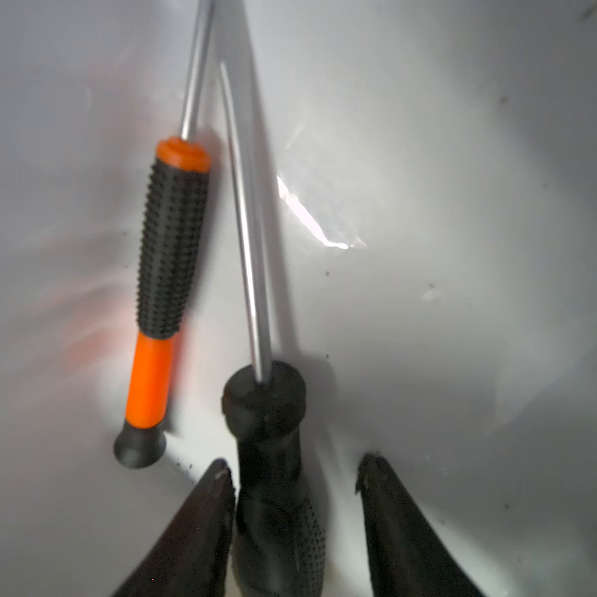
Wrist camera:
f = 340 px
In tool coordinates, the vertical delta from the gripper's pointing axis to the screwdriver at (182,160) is eight centimetres up.
